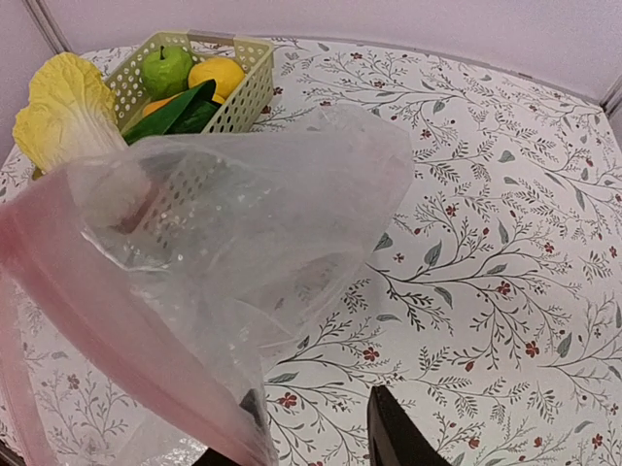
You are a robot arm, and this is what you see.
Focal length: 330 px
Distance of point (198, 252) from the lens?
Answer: 31.9 centimetres
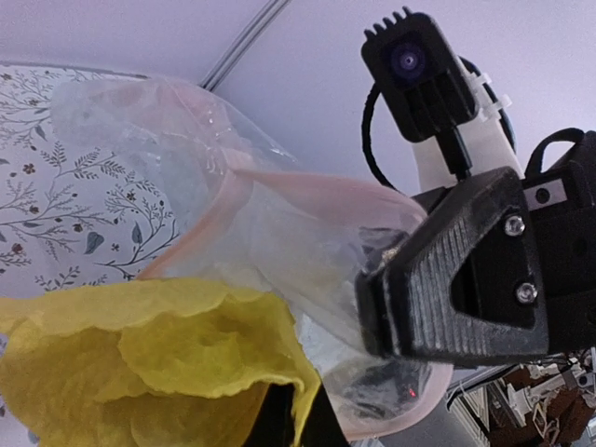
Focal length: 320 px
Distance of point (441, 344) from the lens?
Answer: 4.8 centimetres
